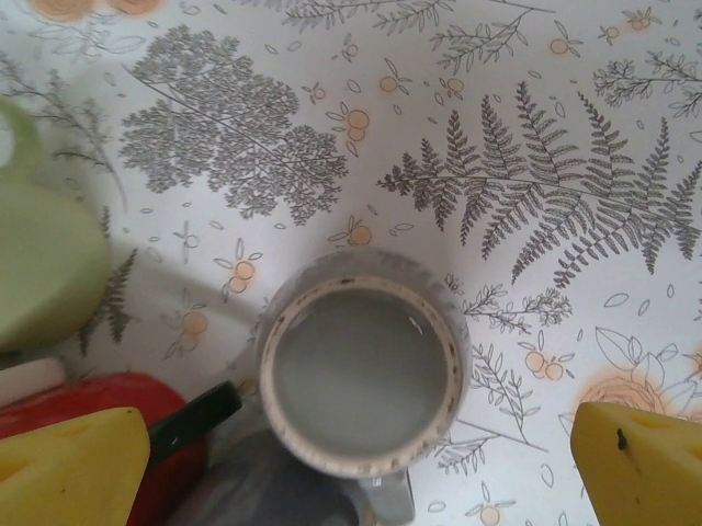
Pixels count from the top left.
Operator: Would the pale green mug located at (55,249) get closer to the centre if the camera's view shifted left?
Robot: yes
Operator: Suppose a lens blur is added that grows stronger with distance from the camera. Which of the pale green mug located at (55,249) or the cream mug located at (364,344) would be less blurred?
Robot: the cream mug
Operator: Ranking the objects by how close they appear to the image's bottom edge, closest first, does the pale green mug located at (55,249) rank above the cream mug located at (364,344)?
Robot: no
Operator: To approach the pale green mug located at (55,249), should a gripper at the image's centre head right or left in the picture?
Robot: left
